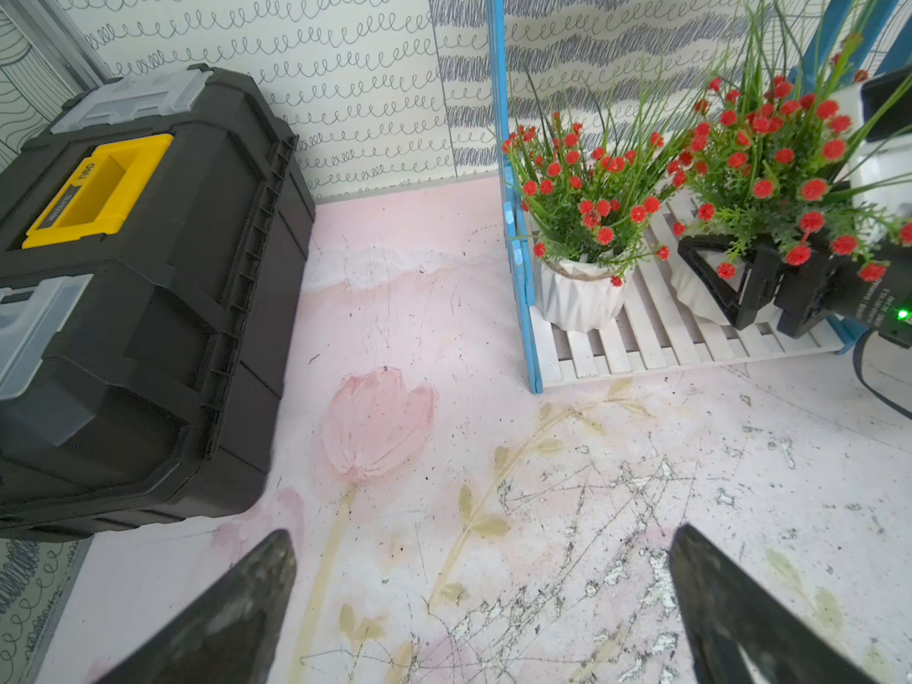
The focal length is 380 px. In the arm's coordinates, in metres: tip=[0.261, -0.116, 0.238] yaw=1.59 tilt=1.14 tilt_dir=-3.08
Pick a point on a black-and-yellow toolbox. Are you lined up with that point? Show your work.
Black-and-yellow toolbox: at (127, 255)
Where the gripper would land if lowered vertically: (511, 617)
Error right in the image ~ -0.237 m
Error up in the image ~ 0.173 m
Image right, in the arm's axes = (cos(yaw), sin(yaw)) = (cos(1.59), sin(1.59)) = (-0.019, 1.000)
Image up, in the arm's axes = (-sin(yaw), cos(yaw)) = (-1.000, -0.019)
Move = error right * image right + error up * image up = -0.237 * (-0.019, 1.000) + 0.173 * (-1.000, -0.019) = (-0.168, -0.240) m
Target = tip + move = (0.261, -0.116) + (-0.168, -0.240) = (0.093, -0.356) m
Length of the move = sqrt((-0.168)**2 + (-0.240)**2) = 0.293 m
Lined up (within 0.02 m)? 0.293 >= 0.02, so no
